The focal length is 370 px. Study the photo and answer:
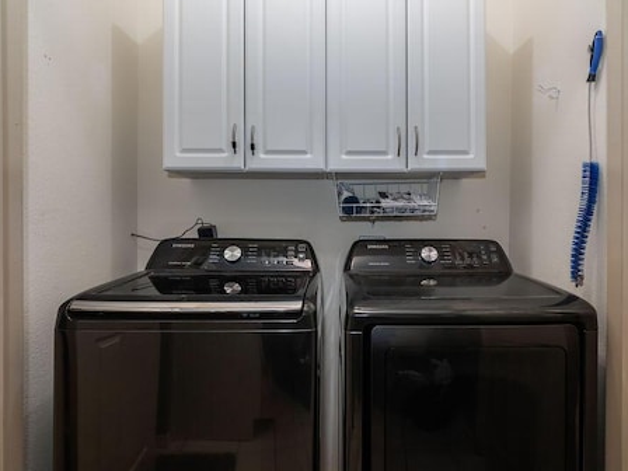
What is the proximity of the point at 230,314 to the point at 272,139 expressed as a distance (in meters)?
0.72

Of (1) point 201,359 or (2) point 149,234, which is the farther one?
(2) point 149,234

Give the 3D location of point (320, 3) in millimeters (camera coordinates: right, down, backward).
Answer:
(30, -885, -1396)

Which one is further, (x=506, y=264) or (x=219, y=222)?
(x=219, y=222)

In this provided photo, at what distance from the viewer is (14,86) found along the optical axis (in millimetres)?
1106

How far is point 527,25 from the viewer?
1.49 metres

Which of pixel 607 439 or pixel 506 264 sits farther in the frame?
pixel 506 264

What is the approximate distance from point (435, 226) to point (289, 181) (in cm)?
72

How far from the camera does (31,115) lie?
1190 millimetres

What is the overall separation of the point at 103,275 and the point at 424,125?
1.39m

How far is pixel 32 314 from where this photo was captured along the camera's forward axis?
1.20 meters

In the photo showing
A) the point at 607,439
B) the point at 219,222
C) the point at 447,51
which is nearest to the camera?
the point at 607,439

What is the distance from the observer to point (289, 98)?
1.42 m

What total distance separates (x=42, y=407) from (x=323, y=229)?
1158 millimetres

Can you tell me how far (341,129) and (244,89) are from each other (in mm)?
401

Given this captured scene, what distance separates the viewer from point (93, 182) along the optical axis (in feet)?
4.91

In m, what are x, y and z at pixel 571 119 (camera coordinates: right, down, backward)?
(0.89, -0.40, -1.18)

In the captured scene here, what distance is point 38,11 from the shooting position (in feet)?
3.97

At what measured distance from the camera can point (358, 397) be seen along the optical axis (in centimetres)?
95

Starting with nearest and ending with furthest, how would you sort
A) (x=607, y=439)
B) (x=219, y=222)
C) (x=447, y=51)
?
(x=607, y=439)
(x=447, y=51)
(x=219, y=222)

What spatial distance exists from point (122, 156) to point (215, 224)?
0.48 metres

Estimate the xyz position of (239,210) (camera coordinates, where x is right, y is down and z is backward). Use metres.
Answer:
(-0.34, -0.12, -1.76)

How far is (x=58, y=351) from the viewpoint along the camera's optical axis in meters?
1.04
